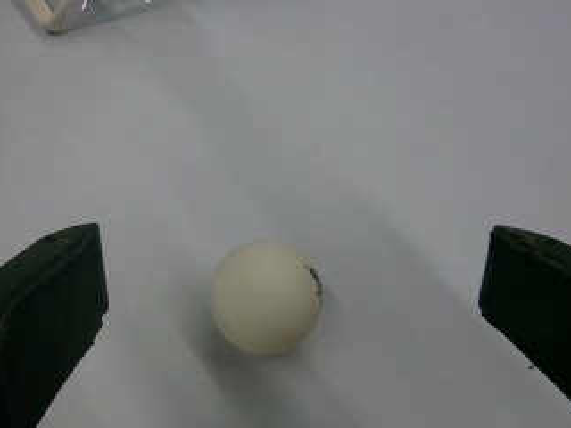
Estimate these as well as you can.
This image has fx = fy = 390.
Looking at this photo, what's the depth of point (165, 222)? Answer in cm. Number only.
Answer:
16.8
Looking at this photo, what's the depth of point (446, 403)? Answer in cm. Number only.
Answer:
15.1
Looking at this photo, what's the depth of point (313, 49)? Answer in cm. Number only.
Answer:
22.8
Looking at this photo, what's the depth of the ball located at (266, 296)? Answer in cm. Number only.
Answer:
12.1
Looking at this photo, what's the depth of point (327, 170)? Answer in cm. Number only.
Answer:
19.1
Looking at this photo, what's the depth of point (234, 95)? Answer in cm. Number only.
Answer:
20.4
